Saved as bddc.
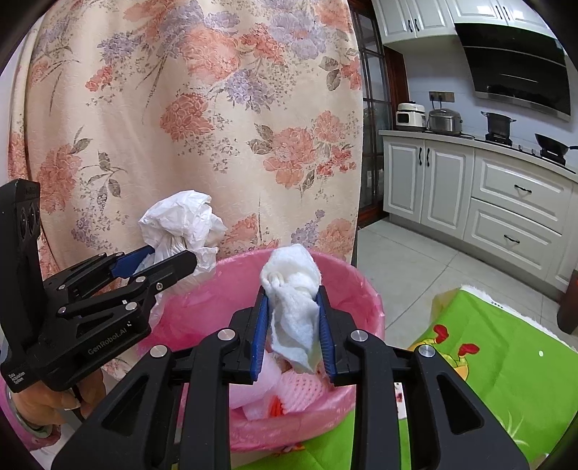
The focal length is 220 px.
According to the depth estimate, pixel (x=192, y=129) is 0.255 meters from the camera.
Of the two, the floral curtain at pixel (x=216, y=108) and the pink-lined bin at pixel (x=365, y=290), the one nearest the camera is the pink-lined bin.
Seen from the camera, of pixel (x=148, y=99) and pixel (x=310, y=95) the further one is pixel (x=310, y=95).
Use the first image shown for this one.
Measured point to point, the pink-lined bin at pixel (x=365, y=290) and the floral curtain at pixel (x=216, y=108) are 0.297 meters apart.
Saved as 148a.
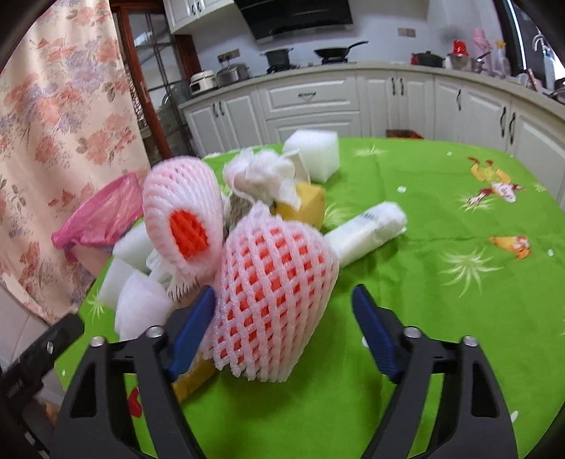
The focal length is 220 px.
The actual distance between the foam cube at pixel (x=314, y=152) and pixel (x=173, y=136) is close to 2.109 meters.
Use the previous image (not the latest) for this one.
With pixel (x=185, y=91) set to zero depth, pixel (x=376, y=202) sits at 1.715 meters.
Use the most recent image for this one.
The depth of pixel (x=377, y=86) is 1.155 meters.
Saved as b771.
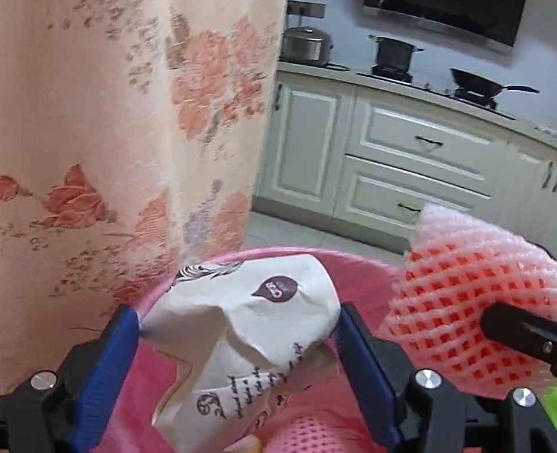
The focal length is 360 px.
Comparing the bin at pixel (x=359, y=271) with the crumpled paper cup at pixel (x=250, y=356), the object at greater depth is the bin.
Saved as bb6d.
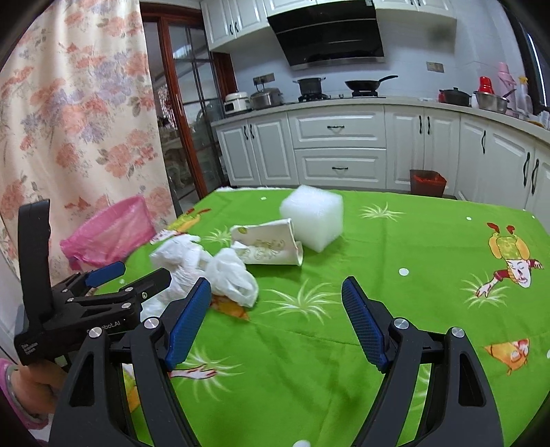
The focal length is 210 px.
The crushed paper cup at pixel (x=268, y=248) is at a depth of 0.241 meters.
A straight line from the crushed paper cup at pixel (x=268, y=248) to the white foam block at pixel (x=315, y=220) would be 0.061 meters long.
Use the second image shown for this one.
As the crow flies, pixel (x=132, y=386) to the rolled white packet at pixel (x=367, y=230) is 0.262 meters.
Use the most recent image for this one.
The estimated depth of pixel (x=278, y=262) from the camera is 0.234 meters.
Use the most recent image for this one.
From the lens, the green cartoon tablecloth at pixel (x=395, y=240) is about 0.247 meters away.
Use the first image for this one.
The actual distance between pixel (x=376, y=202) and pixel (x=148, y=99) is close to 1.998 meters.
